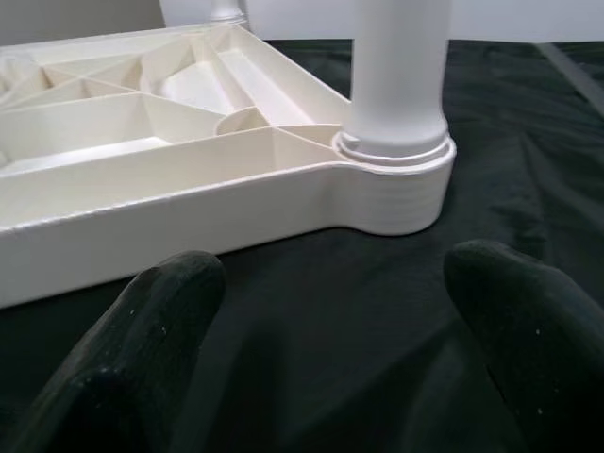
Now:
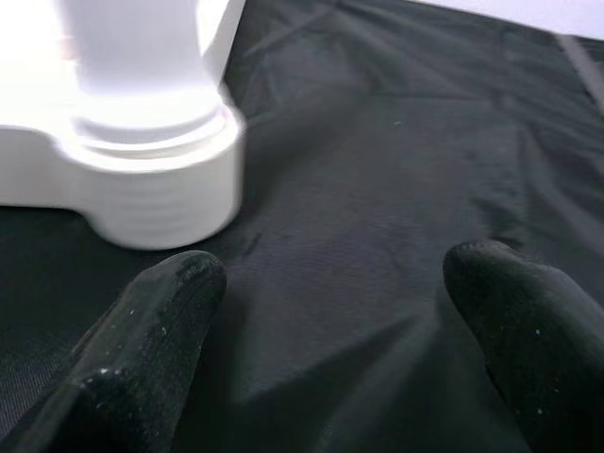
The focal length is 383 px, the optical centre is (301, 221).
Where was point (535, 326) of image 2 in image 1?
on the gripper
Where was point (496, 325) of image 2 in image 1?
on the gripper
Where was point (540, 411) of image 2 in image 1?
on the gripper
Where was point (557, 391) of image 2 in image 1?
on the gripper
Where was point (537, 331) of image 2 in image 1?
on the gripper
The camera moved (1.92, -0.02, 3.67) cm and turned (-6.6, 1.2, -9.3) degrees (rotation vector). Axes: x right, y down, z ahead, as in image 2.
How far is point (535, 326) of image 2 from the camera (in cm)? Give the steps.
In image 1: it moves with the camera, so can't triangulate
Estimated depth ≈ 6.6 cm
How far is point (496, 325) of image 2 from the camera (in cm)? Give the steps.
In image 1: it moves with the camera, so can't triangulate
Estimated depth ≈ 7.5 cm
